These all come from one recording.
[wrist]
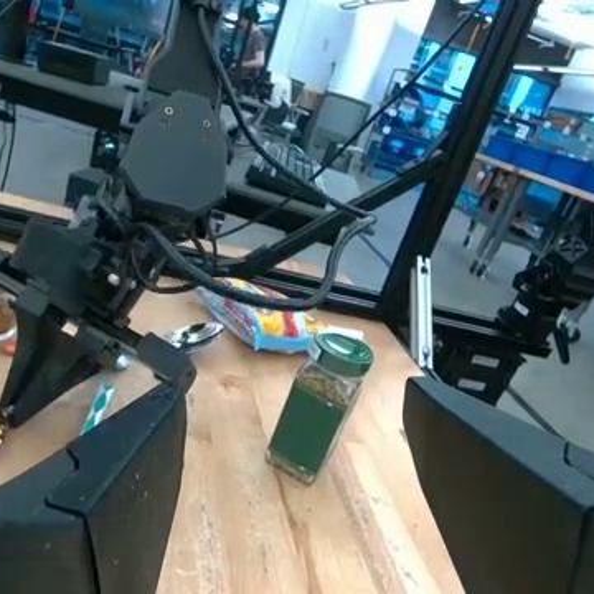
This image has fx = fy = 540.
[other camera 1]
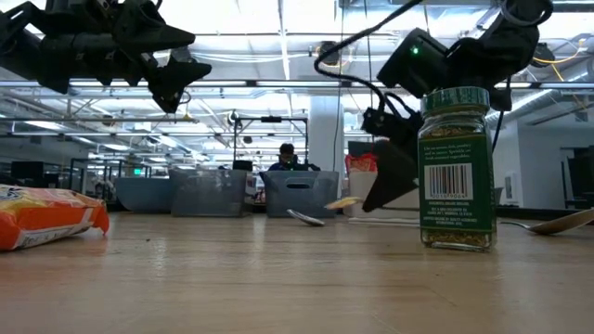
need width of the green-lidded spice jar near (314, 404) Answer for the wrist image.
4.2 cm
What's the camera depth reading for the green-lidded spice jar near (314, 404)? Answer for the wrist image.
37.5 cm
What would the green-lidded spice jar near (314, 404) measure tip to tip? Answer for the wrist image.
11.1 cm
